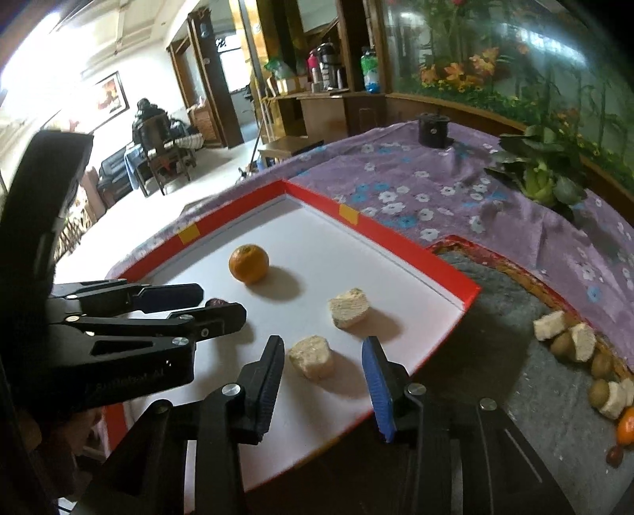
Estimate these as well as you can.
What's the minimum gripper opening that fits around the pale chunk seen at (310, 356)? 0.9 inches
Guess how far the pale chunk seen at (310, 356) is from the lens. 5.3 inches
